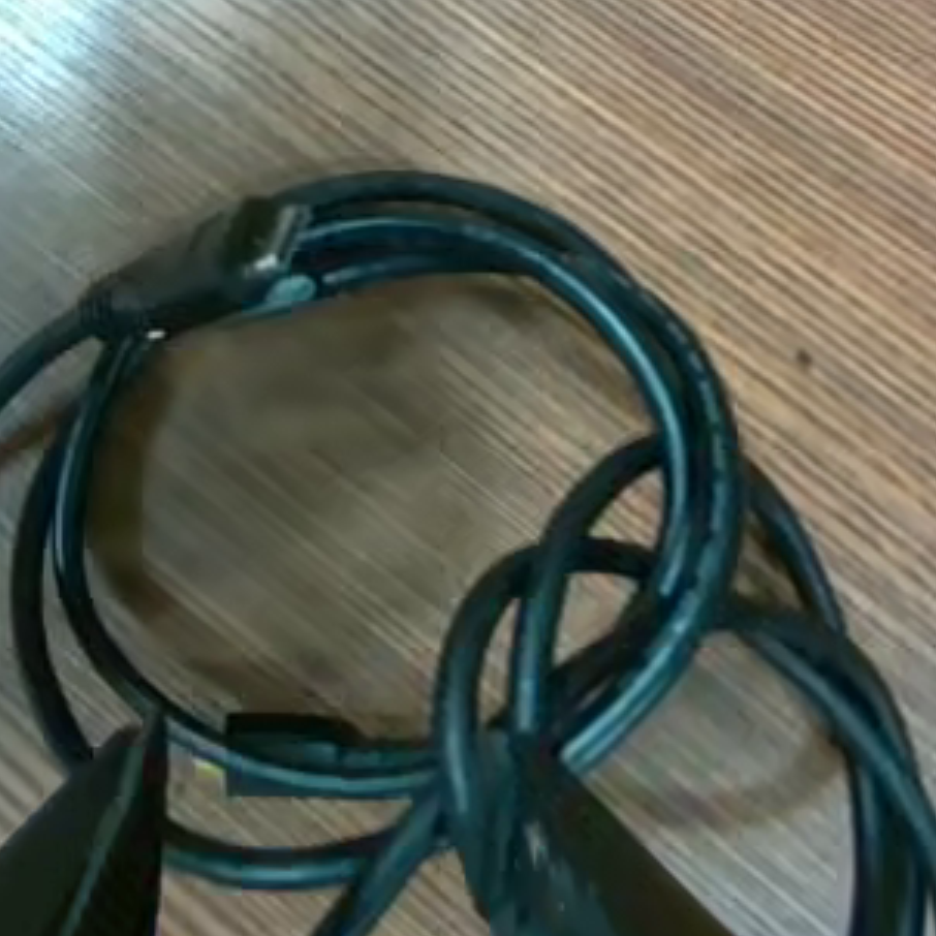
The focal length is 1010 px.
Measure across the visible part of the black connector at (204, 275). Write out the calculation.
True span ~ 1.7 cm
Opposite edges: (187, 241), (226, 319)
Span in the image = sqrt((226 - 187)**2 + (319 - 241)**2) = 87 px
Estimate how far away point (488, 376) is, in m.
0.19
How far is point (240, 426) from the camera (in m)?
0.19
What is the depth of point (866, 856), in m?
0.17
